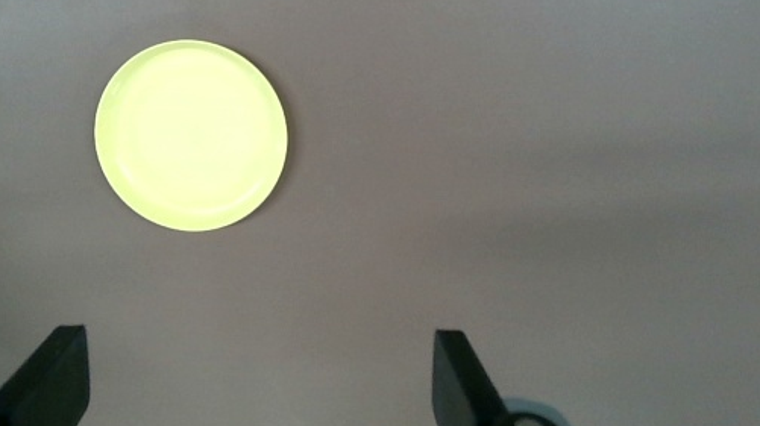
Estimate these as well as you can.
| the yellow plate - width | 185 millimetres |
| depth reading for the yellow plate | 565 millimetres |
